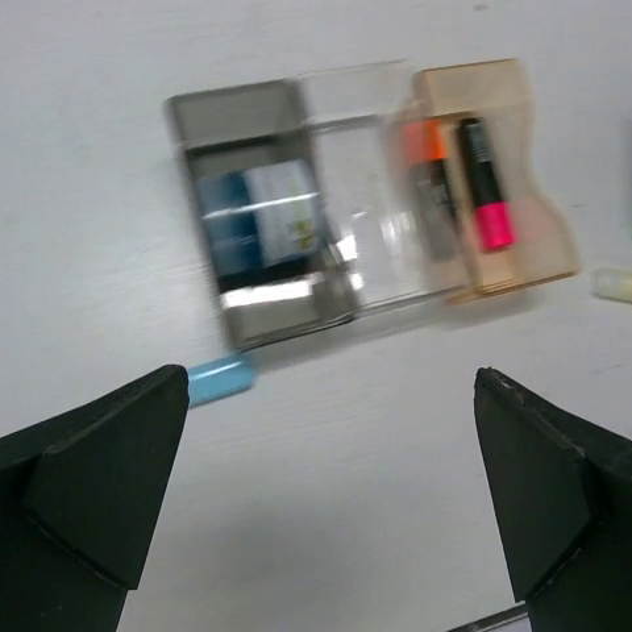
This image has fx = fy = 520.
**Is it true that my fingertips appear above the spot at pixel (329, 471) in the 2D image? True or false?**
true

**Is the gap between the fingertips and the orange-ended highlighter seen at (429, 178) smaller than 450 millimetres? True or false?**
true

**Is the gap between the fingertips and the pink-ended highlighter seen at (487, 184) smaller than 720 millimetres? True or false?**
true

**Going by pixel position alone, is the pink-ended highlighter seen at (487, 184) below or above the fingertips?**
above

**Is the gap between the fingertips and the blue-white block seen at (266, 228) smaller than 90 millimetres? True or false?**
false

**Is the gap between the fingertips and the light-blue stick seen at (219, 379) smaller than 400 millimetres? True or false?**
true

